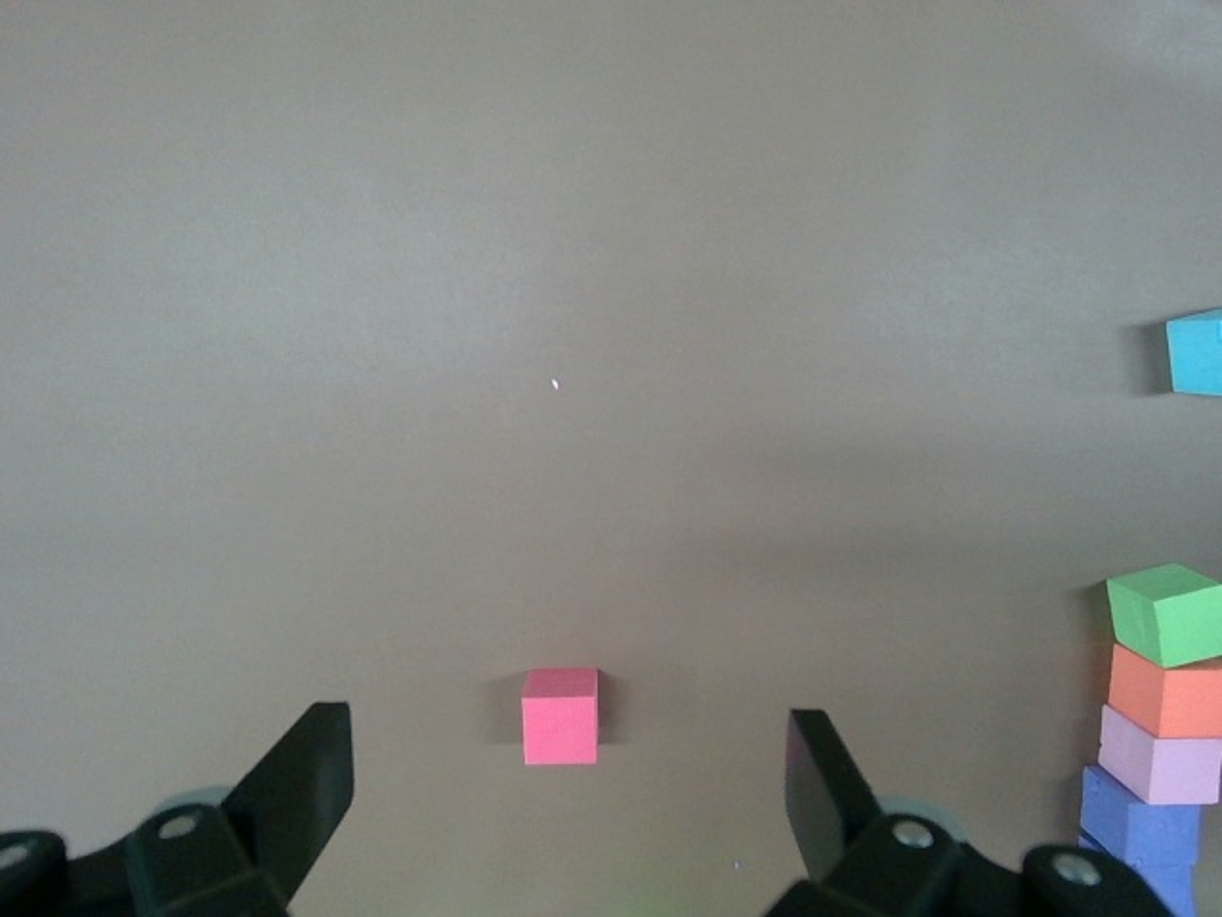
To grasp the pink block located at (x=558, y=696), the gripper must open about 2.4 inches.
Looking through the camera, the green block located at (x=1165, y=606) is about 23.5 inches away.
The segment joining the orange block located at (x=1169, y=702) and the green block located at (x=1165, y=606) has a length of 3.2 inches.
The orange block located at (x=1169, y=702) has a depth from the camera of 23.9 inches.
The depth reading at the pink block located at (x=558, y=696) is 24.2 inches.
